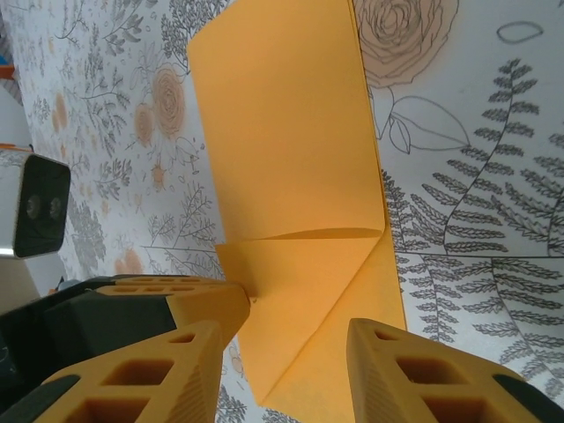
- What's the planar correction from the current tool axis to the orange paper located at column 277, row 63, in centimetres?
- Left: 0.3 centimetres, then up: 6.3 centimetres
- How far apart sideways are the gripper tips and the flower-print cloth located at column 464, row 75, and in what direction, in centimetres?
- Right: 4.8 centimetres
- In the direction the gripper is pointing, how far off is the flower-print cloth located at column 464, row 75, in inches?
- Approx. 1.1 inches
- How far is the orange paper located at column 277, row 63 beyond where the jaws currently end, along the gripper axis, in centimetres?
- Approx. 8.2 centimetres
